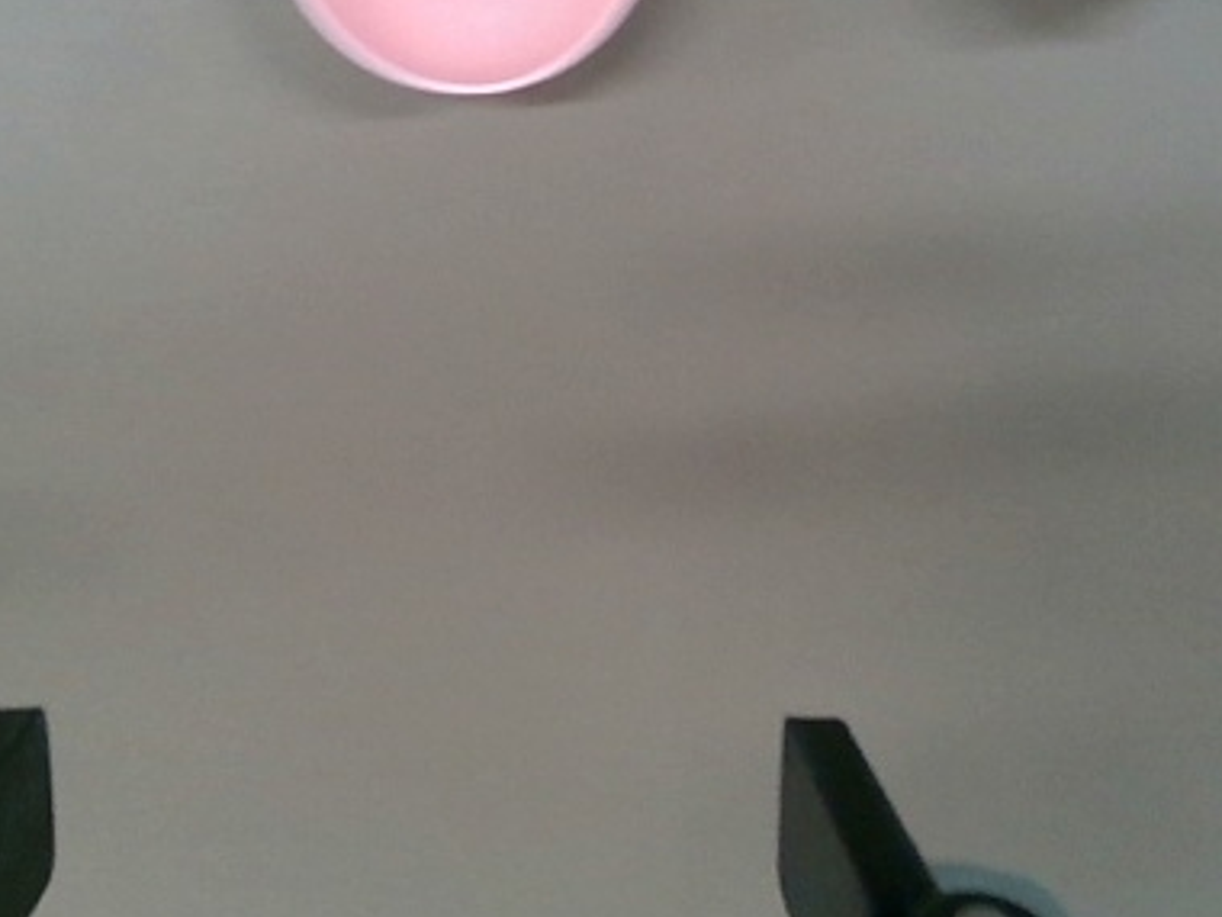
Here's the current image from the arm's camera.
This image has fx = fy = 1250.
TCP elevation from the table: 36.2 cm
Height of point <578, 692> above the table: 0.0 cm
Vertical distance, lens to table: 51.1 cm
